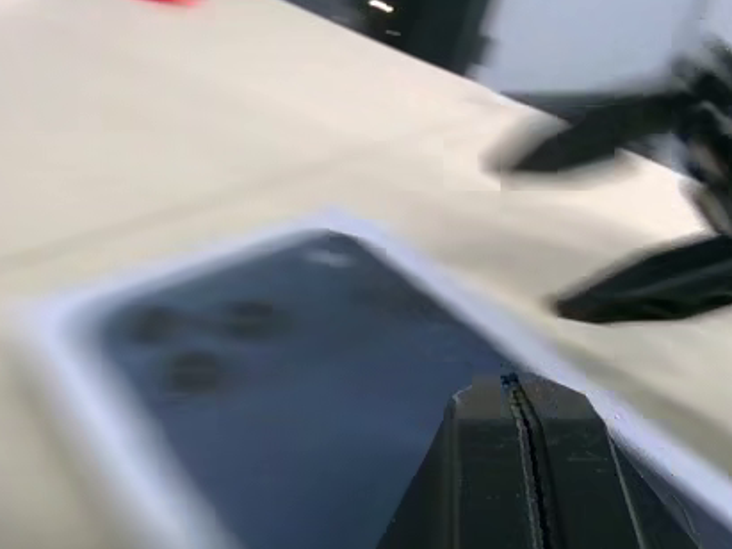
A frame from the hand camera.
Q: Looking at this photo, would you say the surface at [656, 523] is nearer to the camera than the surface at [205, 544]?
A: yes
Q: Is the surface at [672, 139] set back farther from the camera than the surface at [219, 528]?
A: yes
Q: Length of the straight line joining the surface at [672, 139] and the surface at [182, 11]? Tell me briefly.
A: ~44.6 cm
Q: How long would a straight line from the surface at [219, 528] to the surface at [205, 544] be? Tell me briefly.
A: That's roughly 0.4 cm.
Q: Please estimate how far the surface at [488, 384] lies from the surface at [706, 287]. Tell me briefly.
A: About 14.7 cm.
